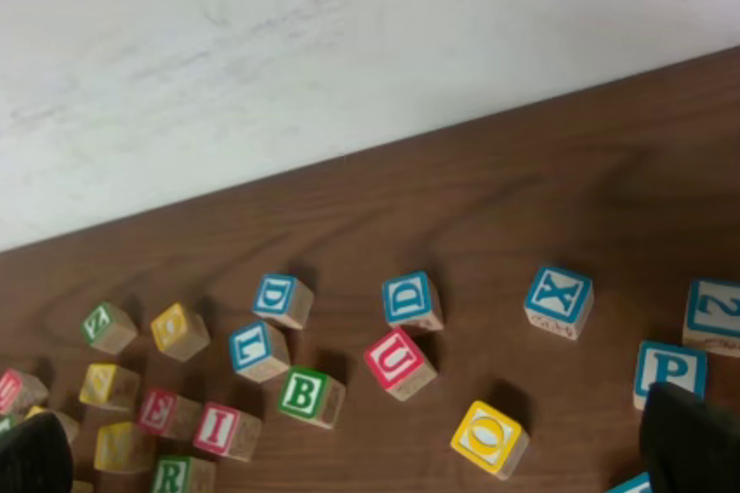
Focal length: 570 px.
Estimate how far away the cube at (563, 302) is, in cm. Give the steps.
True size ≈ 3.3 cm
Endpoints: (531, 290), (587, 312)
Apparent size = sqrt((587 - 531)^2 + (312 - 290)^2) = 60 px
Depth = focal length * true size / apparent size = 570 * 3.3 / 60 = 31.4 cm
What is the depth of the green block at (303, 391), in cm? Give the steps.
True size ≈ 2.9 cm
Endpoints: (296, 415), (311, 370)
Apparent size = sqrt((311 - 296)^2 + (415 - 370)^2) = 47 px
Depth = focal length * true size / apparent size = 570 * 2.9 / 47 = 35.2 cm
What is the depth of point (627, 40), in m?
0.383
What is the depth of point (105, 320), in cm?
47.5
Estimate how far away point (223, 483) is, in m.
0.393
